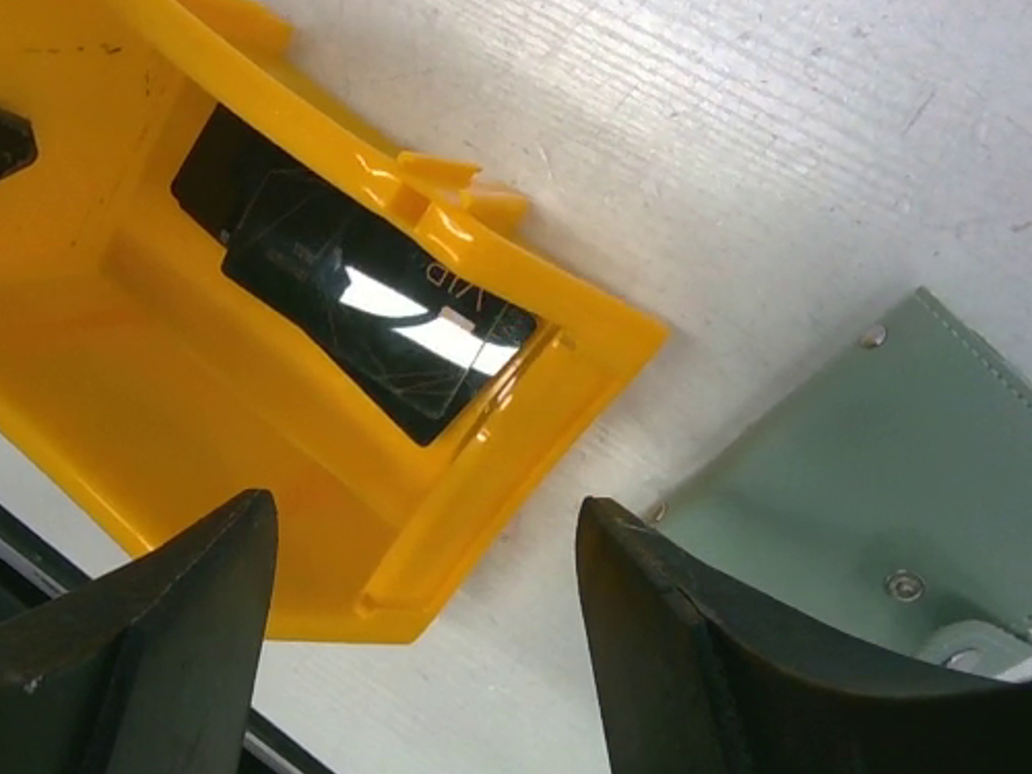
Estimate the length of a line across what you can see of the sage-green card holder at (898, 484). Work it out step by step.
Real span ≈ 7.9 cm
Edges: (783, 401), (1029, 627)
Span in the image = sqrt((1029 - 783)^2 + (627 - 401)^2) = 334 px
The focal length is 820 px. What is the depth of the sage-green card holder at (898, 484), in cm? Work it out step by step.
Depth = focal length * real span / span in the image = 820 * 7.9 / 334 = 19.4 cm
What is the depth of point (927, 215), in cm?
19.5
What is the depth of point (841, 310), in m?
0.206
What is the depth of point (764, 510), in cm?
21.7
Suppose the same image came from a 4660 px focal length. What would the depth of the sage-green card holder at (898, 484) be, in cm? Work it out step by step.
Depth = focal length * real span / span in the image = 4660 * 7.9 / 334 = 110.2 cm
